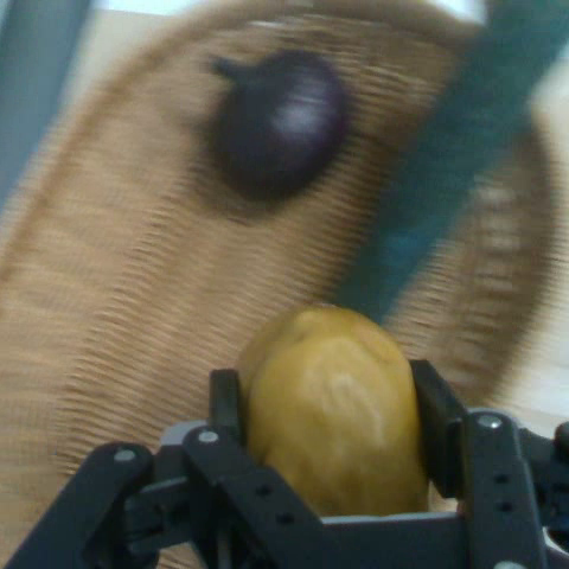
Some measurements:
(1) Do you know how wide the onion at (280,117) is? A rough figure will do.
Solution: 7 cm
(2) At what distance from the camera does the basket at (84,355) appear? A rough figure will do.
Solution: 42 cm
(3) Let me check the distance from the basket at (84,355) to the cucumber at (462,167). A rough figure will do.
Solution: 23 cm
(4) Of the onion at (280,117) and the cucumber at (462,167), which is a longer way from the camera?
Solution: The onion
